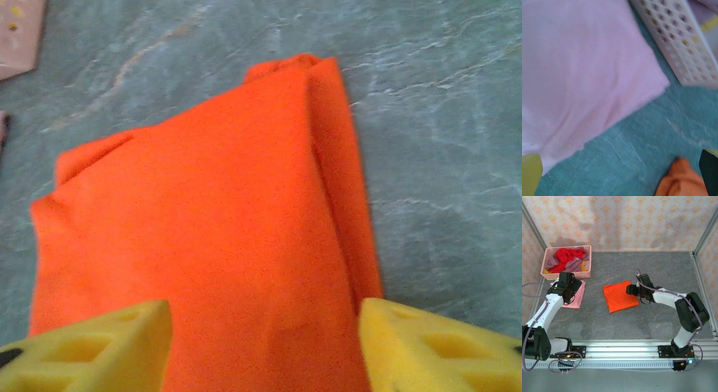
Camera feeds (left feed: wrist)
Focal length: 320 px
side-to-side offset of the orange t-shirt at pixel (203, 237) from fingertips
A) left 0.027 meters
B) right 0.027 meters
A
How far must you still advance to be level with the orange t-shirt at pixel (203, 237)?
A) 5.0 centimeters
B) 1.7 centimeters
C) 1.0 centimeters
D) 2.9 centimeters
A
